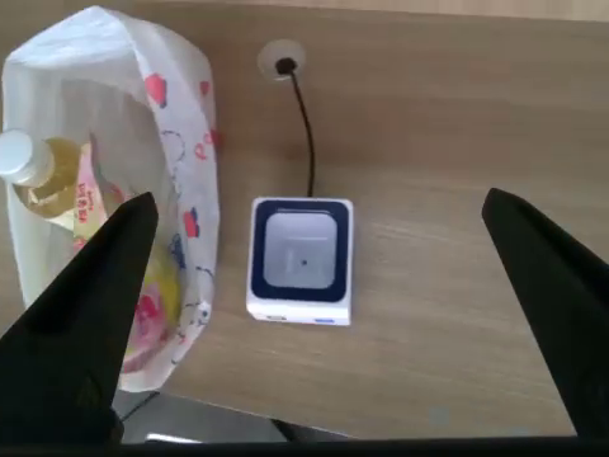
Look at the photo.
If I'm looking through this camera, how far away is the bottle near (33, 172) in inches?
12.1

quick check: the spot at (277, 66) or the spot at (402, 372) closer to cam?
spot at (402, 372)

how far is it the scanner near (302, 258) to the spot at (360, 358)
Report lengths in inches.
4.5

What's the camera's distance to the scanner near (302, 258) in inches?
14.3

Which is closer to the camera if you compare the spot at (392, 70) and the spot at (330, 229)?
spot at (330, 229)

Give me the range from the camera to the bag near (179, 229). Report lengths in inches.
15.7

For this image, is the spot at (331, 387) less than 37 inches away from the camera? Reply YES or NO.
YES

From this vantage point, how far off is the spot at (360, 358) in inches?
15.4

